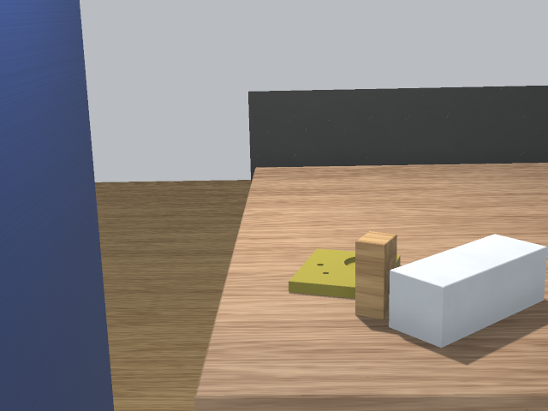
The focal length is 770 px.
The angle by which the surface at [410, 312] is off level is 90 deg.
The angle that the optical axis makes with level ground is 15 deg.
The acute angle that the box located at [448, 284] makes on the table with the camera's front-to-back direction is 50 deg.
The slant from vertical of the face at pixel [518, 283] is 0 deg.
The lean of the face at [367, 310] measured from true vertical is 0 deg.
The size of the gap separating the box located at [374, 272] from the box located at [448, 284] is 0.017 m.
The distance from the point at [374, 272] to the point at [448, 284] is 0.098 m.
